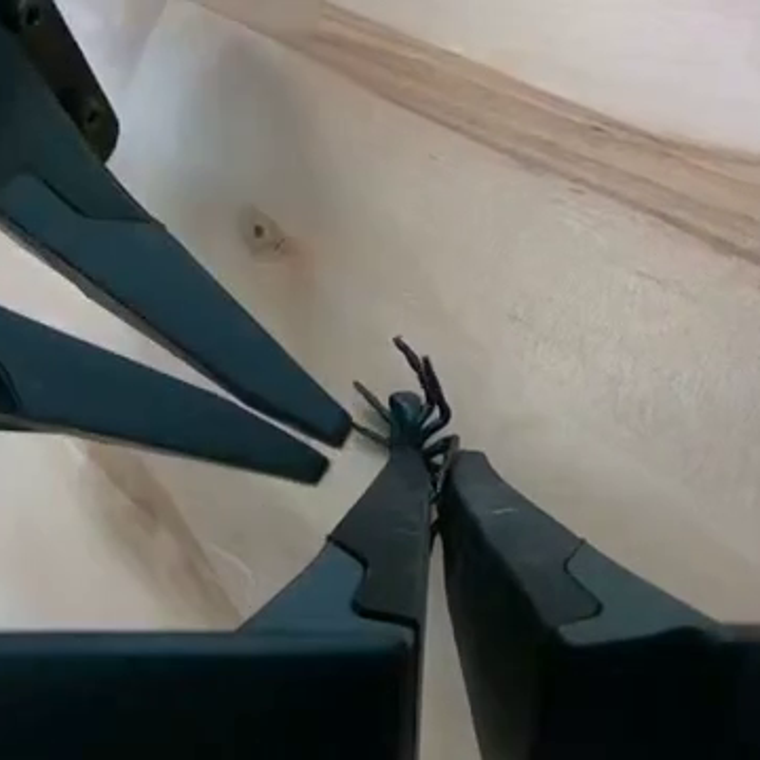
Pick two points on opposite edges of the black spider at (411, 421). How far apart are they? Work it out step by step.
Real size ≈ 1.4 cm
Endpoints: (388, 449), (440, 387)
Apparent size = √((440 - 388)² + (449 - 387)²) = 81 px
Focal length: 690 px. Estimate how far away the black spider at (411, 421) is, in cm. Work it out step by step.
Depth = focal length · real size / apparent size = 690 · 1.4 / 81 = 11.9 cm
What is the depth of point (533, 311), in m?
0.111
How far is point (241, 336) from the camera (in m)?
0.087
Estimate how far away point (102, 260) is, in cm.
8.3
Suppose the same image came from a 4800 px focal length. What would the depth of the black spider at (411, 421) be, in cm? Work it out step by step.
Depth = focal length · real size / apparent size = 4800 · 1.4 / 81 = 83.0 cm
